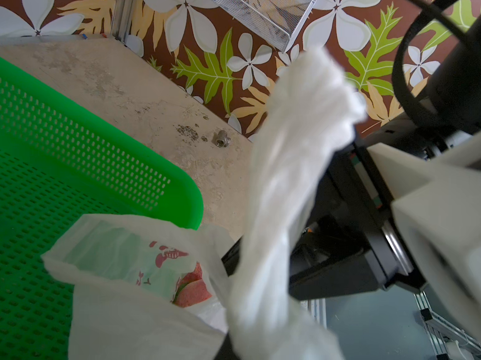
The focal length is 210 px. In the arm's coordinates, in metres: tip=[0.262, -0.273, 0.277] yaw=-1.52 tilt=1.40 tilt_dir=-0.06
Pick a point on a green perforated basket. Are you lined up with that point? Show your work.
Green perforated basket: pixel (55, 166)
Going straight down, the gripper lands at: (267, 288)
Gap right in the image ≈ -0.214 m
Gap up in the image ≈ 0.204 m
Image right, in the arm's axes = (cos(yaw), sin(yaw)) = (cos(-1.52), sin(-1.52)) = (0.051, -0.999)
Image up, in the arm's axes = (-sin(yaw), cos(yaw)) = (0.999, 0.051)
Move = gap right × image right + gap up × image up = -0.214 × (0.051, -0.999) + 0.204 × (0.999, 0.051) = (0.193, 0.224) m
Target = tip + move = (0.262, -0.273) + (0.193, 0.224) = (0.455, -0.049) m
Distance to move = √(0.193² + 0.224²) = 0.296 m
Lined up (within 0.02 m)? 0.296 ≥ 0.02, so no
